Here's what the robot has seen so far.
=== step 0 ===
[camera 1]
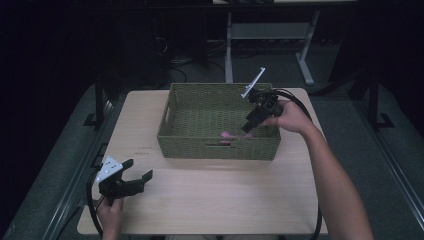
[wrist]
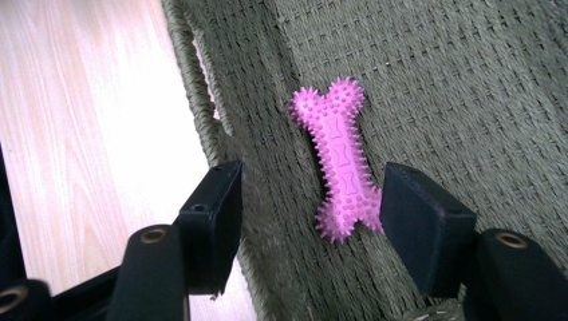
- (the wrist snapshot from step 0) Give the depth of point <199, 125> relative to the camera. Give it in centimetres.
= 12.9
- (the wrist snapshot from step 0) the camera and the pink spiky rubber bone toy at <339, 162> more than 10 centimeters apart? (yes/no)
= Yes.
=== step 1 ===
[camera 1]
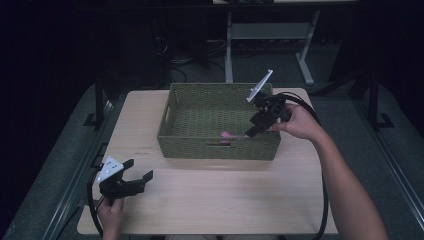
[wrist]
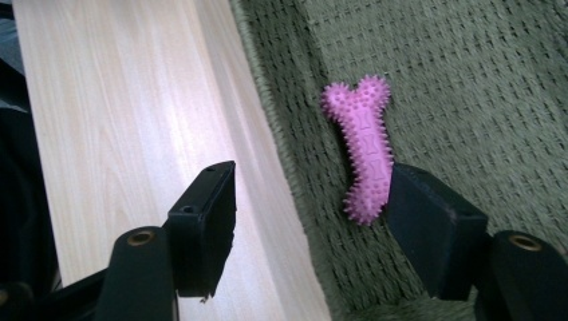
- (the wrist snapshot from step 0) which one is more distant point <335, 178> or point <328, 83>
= point <328, 83>
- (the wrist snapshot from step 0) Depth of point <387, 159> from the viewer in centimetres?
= 22.8
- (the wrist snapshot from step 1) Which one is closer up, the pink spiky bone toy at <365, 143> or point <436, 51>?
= pink spiky bone toy at <365, 143>
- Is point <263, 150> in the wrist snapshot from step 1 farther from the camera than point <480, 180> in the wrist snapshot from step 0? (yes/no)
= Yes.
